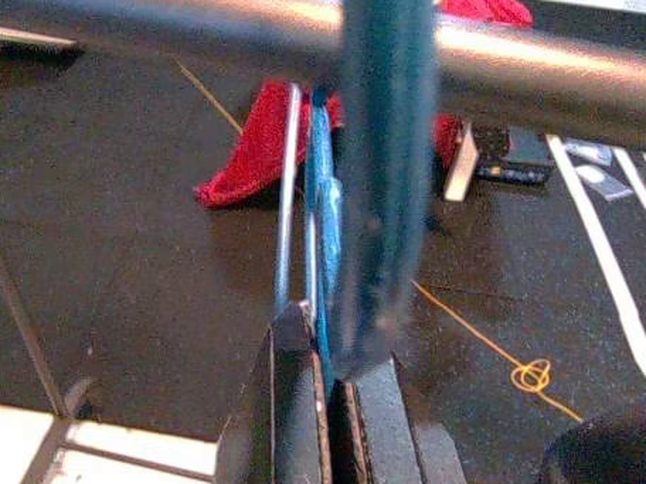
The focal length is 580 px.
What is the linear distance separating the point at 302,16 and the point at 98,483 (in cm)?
95.8

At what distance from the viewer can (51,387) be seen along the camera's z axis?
29.88 inches

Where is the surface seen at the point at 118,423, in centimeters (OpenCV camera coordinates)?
(-34.9, 31.1, 94.8)

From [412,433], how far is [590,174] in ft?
5.574

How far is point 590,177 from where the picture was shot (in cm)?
160.0

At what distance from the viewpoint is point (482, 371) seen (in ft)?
3.697

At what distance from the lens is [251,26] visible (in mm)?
107

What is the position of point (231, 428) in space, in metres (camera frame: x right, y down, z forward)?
(-0.013, 0.026, 0.079)

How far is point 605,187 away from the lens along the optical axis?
5.165 ft

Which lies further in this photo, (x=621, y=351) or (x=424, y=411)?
(x=621, y=351)

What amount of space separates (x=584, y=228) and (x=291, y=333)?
151.4 cm

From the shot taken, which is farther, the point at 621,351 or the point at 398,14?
the point at 621,351

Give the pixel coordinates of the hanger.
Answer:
[386,122]

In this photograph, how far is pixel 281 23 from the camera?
107 mm

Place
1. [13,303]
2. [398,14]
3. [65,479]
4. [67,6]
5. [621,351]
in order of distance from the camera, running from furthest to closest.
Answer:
[621,351] > [65,479] > [13,303] > [67,6] > [398,14]

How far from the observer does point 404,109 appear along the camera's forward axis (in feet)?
0.214

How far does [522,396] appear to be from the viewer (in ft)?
3.605
